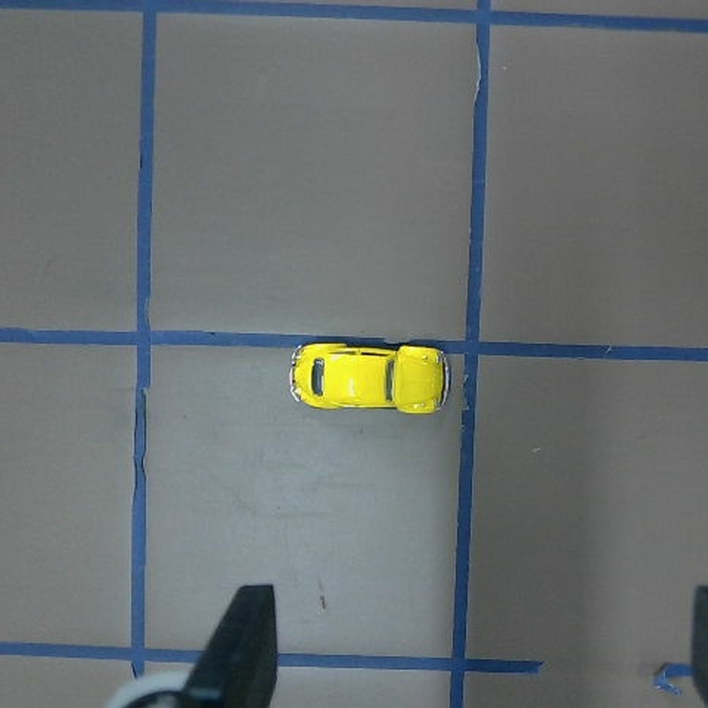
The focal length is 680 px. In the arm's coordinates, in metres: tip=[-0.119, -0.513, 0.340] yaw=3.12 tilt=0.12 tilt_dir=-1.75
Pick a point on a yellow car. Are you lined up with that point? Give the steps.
Yellow car: pixel (407, 379)
Going straight down, the gripper lands at: (438, 434)
Gap right in the picture ≈ -0.022 m
Gap up in the picture ≈ 0.042 m
Picture right, in the arm's axes = (cos(yaw), sin(yaw)) = (cos(3.12), sin(3.12)) = (-1.000, 0.022)
Picture up, in the arm's axes = (-sin(yaw), cos(yaw)) = (-0.022, -1.000)
Move = gap right × picture right + gap up × picture up = -0.022 × (-1.000, 0.022) + 0.042 × (-0.022, -1.000) = (0.021, -0.042) m
Goal = tip + move = (-0.119, -0.513) + (0.021, -0.042) = (-0.098, -0.555) m
Length of the move = √(0.021² + (-0.042)²) = 0.047 m
Lined up (within 0.02 m)? 0.047 ≥ 0.02, so no
